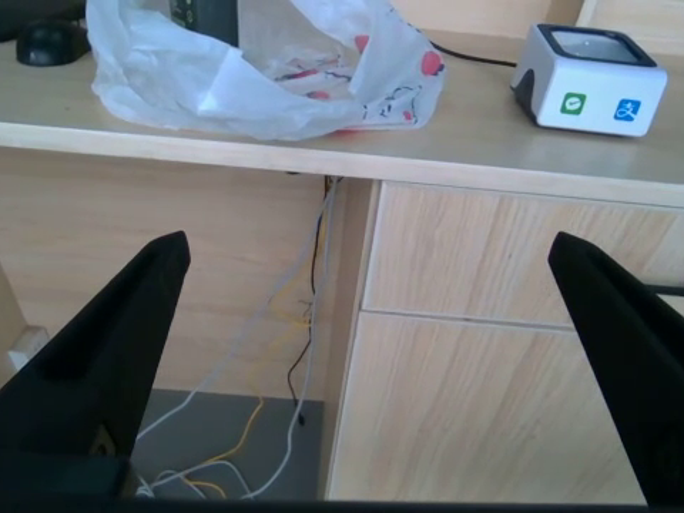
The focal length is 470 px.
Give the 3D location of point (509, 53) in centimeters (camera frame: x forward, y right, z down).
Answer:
(63.5, 22.8, -27.6)

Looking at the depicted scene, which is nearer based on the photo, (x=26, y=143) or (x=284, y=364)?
(x=26, y=143)

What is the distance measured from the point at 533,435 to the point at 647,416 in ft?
1.656

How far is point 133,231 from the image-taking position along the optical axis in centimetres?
90.6

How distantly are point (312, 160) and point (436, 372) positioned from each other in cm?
26.3

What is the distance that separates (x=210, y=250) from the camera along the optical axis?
0.924 m

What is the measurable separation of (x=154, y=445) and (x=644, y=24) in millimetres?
1231

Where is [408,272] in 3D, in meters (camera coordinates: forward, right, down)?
(0.399, 0.057, 0.014)

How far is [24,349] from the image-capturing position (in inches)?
41.08

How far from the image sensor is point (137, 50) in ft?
0.817

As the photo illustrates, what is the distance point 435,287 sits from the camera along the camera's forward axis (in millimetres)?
409

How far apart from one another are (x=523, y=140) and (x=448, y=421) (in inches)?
12.21

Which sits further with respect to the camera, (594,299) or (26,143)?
(26,143)

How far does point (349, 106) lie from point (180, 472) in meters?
1.001

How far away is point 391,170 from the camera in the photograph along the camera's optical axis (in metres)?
0.336

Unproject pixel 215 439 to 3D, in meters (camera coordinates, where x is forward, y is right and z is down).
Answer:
(1.082, -0.298, 0.433)

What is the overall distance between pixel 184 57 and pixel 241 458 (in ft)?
3.280

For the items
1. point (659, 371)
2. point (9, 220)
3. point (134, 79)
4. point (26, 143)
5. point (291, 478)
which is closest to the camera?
point (659, 371)

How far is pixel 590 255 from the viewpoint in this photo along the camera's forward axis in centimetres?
11.8

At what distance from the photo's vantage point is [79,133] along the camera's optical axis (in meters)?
0.321

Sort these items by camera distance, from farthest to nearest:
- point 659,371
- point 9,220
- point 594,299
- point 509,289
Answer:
1. point 9,220
2. point 509,289
3. point 594,299
4. point 659,371

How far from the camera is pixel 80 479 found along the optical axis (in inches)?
2.34

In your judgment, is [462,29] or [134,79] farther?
[462,29]
